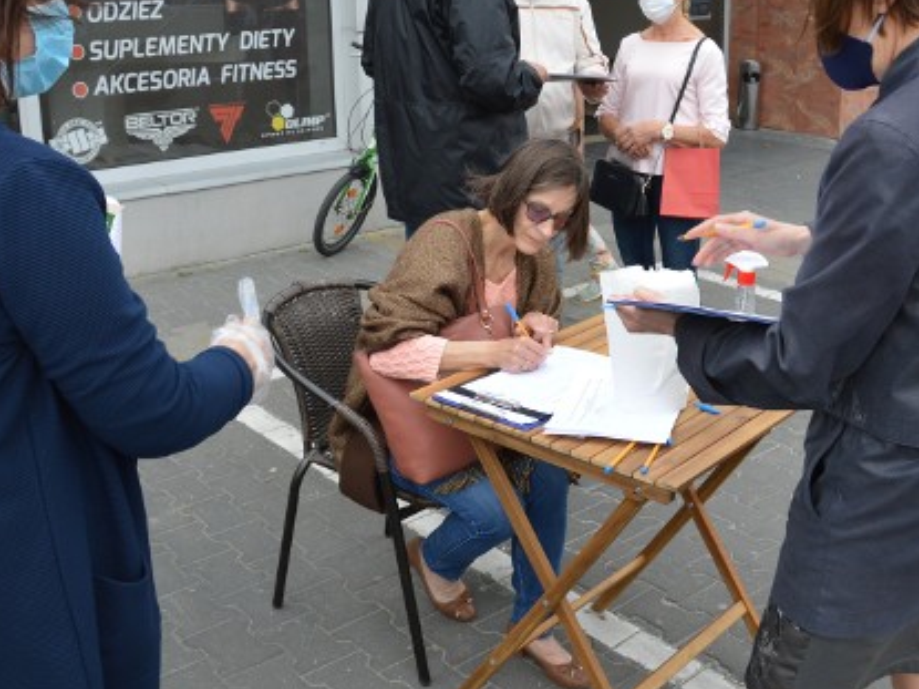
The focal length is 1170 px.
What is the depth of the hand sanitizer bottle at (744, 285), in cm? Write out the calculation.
Endpoints: (746, 250), (746, 313)
Actual span ≈ 13.9 cm
Apparent span = 313 − 250 = 63 px
Distance = focal length × actual span ÷ apparent span = 1170 × 13.9 ÷ 63 = 258.1 cm
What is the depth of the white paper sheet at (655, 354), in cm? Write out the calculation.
Endpoints: (637, 265), (654, 416)
Actual span ≈ 31.4 cm
Apparent span = √((654 − 637)² + (416 − 265)²) = 152 px
Distance = focal length × actual span ÷ apparent span = 1170 × 31.4 ÷ 152 = 241.7 cm
